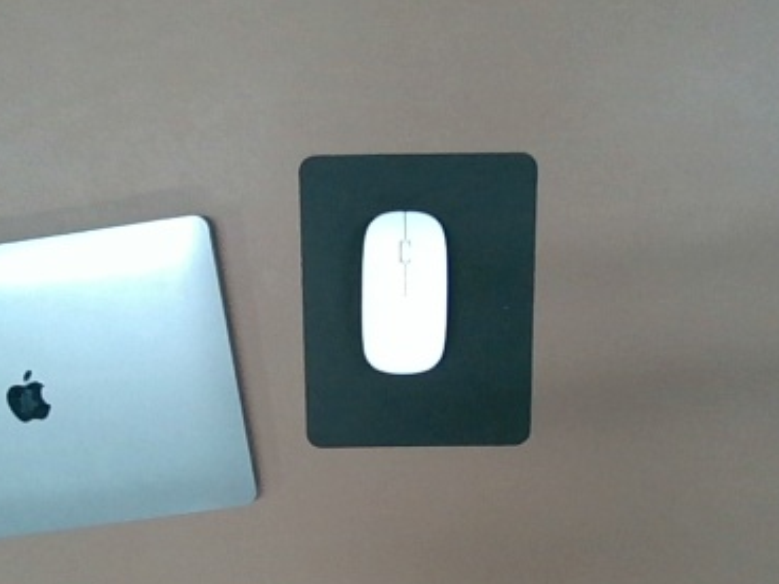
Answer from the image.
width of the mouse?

around 6.0 centimeters

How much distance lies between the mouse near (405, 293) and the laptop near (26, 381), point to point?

around 27.9 centimeters

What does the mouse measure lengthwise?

around 11.1 centimeters

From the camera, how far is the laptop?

around 58.8 centimeters

